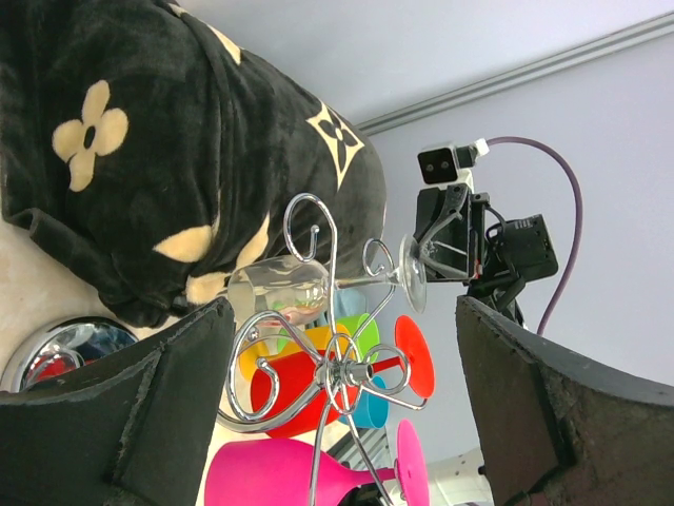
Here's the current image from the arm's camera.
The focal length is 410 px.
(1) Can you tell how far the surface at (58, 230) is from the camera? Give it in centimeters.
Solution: Depth: 40.4 cm.
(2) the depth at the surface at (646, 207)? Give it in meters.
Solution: Somewhere near 0.784 m.
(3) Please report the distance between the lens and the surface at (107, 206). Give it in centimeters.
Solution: Looks like 40.7 cm.
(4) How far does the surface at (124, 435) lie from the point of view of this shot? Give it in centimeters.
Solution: Its depth is about 7.6 cm.
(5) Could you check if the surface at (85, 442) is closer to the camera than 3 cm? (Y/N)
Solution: N
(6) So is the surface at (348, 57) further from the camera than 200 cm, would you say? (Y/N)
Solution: N
